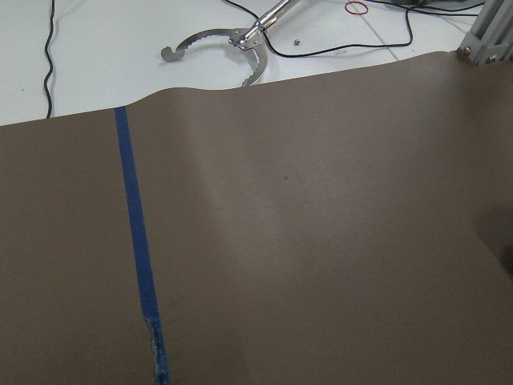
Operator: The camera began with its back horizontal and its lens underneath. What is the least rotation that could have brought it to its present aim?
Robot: 35°
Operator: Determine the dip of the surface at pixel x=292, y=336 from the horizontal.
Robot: 1°
